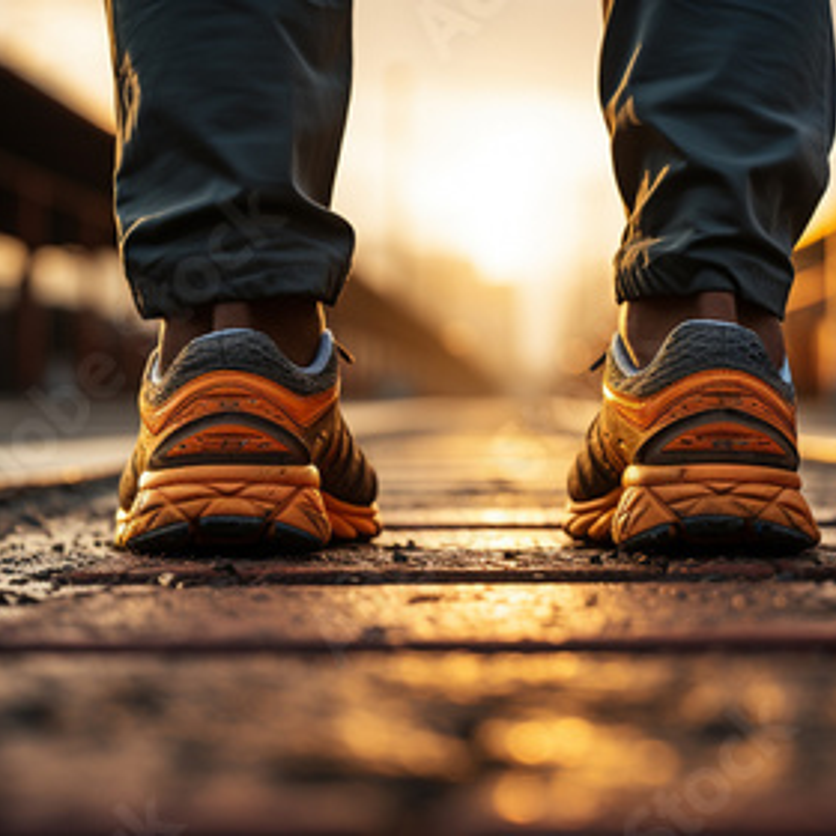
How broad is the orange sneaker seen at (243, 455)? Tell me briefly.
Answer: The orange sneaker seen at (243, 455): about 0.101 meters.
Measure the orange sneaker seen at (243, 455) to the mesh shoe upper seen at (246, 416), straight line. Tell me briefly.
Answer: I'd say 0.017 meters.
